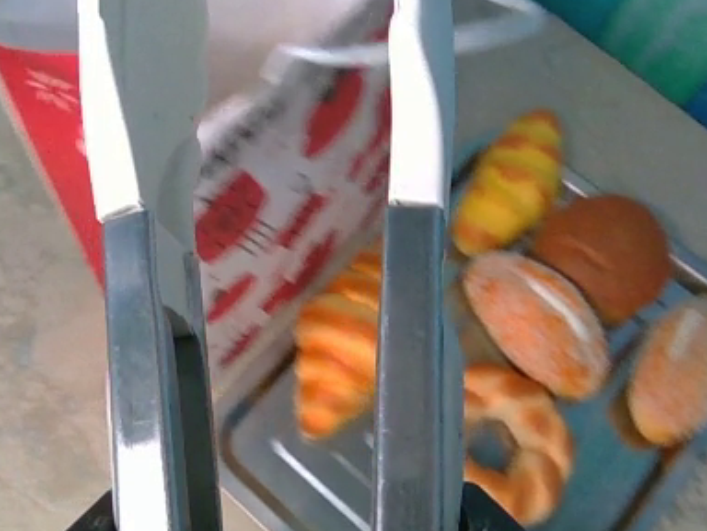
If a printed copy of the photo were rotated by 180 degrees once, where would the round bun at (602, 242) be, right or left?
Options: left | right
Answer: left
If the centre marker had to be moved to sit on the round bun, should the marker go right or left?
Options: right | left
Answer: right
